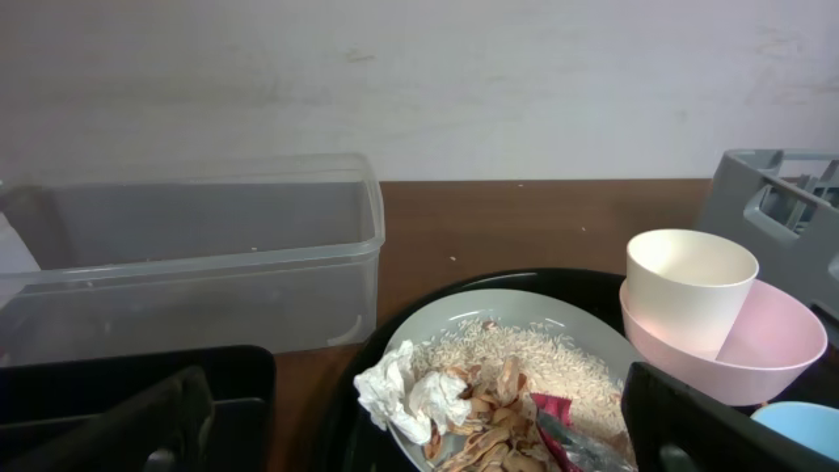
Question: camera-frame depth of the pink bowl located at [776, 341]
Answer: Approximately 29.0 centimetres

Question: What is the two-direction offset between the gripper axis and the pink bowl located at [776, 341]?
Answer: Right by 24.6 centimetres; down by 12.0 centimetres

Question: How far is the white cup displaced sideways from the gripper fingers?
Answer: Right by 20.3 centimetres

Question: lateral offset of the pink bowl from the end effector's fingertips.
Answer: Right by 24.6 centimetres

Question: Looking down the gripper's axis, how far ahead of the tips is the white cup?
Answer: Approximately 20.2 centimetres

